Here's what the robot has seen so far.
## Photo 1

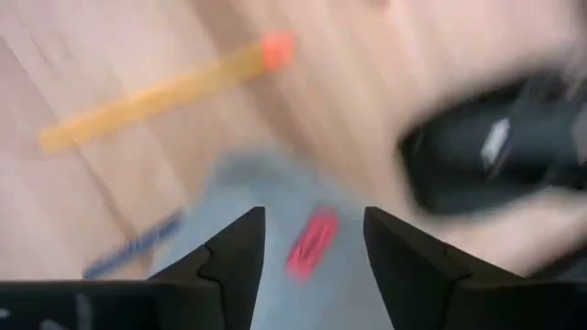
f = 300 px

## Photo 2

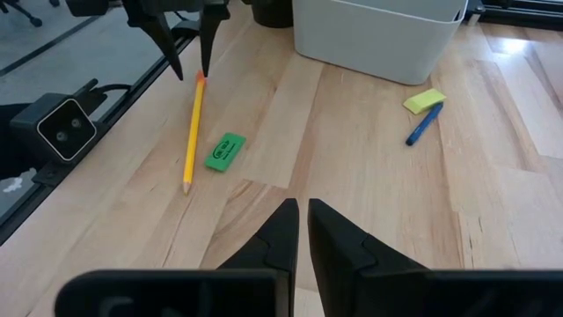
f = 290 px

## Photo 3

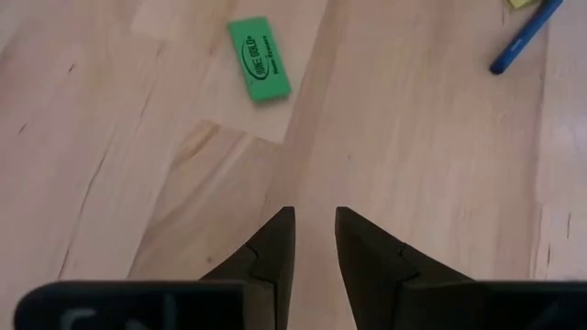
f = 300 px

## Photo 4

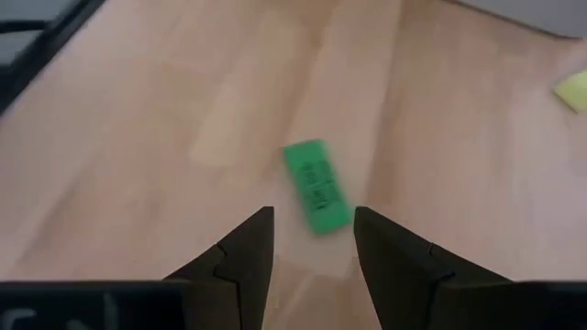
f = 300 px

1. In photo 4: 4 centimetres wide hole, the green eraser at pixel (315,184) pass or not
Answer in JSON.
{"result": true}
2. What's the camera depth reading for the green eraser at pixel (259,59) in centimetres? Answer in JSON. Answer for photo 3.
{"result_cm": 15}
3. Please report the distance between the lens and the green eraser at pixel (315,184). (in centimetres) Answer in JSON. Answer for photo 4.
{"result_cm": 15}
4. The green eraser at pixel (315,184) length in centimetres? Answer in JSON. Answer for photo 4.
{"result_cm": 5}
